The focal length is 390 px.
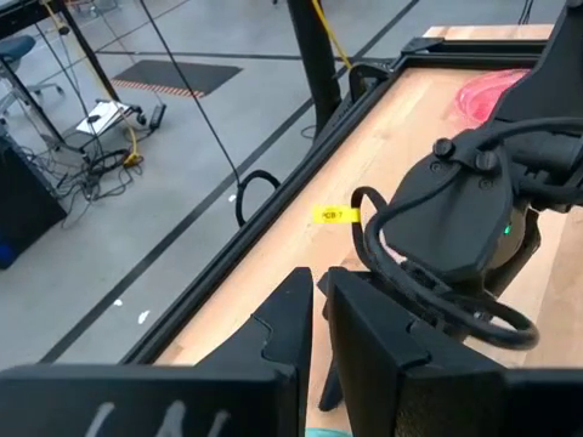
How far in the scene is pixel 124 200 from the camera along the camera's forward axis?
7.537 ft

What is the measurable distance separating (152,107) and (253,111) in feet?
3.30

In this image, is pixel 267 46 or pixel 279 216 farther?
pixel 267 46

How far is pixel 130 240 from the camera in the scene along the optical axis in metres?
2.00

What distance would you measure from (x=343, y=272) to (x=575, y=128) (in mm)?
191

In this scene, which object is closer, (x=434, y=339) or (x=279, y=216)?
(x=434, y=339)

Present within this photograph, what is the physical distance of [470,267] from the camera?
19.3cm

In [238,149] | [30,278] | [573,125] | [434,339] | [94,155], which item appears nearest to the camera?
[434,339]

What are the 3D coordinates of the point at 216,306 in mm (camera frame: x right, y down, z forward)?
(-84, 98, 437)

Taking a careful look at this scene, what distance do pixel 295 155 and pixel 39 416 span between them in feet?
7.18

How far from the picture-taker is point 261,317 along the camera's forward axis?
0.07 m

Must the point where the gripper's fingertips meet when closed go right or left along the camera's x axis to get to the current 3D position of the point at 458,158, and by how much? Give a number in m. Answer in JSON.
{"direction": "right", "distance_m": 0.080}

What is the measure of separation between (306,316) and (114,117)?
9.992ft

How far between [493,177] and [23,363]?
1.95 meters

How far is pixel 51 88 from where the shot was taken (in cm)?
386.1

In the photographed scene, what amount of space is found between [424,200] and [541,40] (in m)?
0.64

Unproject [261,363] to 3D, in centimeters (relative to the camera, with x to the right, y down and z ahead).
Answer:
(-0.4, 2.1, 5.8)

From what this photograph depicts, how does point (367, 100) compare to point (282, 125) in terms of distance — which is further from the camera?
point (282, 125)

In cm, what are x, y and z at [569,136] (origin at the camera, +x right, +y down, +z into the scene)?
(16.2, -4.8, 23.2)

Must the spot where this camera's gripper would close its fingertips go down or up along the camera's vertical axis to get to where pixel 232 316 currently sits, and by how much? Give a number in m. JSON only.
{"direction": "down", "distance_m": 0.085}

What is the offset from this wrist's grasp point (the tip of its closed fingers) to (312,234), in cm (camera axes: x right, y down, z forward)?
(1.8, 0.0, 37.3)

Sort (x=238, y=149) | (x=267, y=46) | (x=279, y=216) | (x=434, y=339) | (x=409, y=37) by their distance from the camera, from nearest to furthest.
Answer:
(x=434, y=339), (x=279, y=216), (x=238, y=149), (x=409, y=37), (x=267, y=46)

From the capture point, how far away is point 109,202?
91.50 inches

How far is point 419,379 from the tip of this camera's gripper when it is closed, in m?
0.06

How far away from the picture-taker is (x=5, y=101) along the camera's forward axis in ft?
11.18

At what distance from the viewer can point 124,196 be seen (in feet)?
7.65

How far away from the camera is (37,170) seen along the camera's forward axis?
217.6 cm
